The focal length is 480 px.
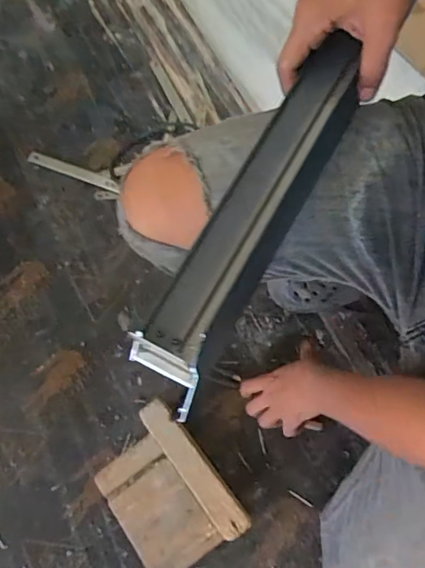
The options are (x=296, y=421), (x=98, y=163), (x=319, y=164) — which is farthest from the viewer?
(x=98, y=163)

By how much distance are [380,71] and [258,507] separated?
55.4 cm

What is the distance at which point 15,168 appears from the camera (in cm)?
89.4

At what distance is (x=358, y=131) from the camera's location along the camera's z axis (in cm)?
43.1

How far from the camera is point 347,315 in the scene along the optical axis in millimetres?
746

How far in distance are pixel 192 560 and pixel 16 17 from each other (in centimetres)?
106.7

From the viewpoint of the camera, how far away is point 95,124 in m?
0.919

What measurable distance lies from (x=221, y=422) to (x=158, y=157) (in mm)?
419

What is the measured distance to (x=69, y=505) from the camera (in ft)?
2.221

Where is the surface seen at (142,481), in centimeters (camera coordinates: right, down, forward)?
(-9.2, 26.1, 63.0)

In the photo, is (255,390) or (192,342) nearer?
(192,342)

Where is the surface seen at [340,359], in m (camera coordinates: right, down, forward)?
(0.195, 0.116, 0.732)

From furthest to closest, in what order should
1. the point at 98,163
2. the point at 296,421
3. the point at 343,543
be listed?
the point at 98,163
the point at 296,421
the point at 343,543

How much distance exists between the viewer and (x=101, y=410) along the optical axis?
2.361 ft

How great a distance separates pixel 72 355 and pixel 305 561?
0.449 m

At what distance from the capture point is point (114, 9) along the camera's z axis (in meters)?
1.028

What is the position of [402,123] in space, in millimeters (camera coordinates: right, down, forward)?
(170, -143, 437)

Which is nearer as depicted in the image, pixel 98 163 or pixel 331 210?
pixel 331 210

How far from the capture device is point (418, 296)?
44.1 centimetres

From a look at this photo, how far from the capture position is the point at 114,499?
62.9cm

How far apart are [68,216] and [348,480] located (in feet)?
2.017

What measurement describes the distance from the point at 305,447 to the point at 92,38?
0.870 m

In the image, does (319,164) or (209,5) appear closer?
(319,164)
